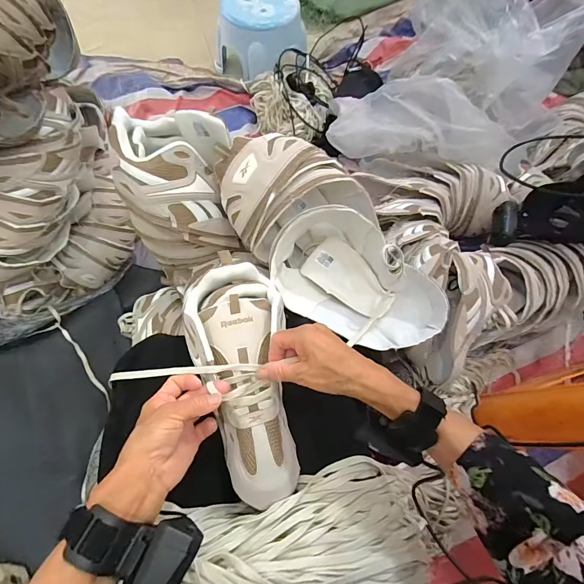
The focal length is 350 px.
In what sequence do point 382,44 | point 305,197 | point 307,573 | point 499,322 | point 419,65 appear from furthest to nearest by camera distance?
point 382,44, point 419,65, point 499,322, point 305,197, point 307,573

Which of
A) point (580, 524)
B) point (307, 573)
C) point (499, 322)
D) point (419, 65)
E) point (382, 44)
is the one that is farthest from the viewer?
point (382, 44)

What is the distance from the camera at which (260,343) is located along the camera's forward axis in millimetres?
405

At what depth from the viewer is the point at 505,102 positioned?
82.5 centimetres

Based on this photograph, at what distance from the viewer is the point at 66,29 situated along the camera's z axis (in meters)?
0.612

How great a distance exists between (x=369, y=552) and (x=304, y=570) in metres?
0.066

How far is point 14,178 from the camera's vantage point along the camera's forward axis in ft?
1.890

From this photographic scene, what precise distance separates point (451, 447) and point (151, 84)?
1211mm

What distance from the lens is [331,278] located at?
526 millimetres

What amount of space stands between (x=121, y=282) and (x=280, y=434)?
1.914 feet

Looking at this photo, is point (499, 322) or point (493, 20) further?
point (493, 20)

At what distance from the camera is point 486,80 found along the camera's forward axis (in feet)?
2.629

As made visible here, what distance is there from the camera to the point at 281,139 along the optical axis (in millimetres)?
481

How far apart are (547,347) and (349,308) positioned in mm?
525

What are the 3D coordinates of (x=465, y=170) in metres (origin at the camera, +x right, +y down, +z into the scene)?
(0.375, -0.263, 0.750)

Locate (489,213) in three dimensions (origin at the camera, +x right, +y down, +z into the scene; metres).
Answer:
(0.426, -0.168, 0.745)

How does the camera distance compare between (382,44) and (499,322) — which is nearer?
(499,322)

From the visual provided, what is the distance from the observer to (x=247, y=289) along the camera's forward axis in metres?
0.443

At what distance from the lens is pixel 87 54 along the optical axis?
1.134 meters

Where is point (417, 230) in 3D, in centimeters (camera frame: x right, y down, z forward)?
(25.7, -12.5, 71.0)

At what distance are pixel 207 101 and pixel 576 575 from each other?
4.003 ft

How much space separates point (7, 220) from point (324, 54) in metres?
0.983

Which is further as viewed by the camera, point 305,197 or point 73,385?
point 73,385
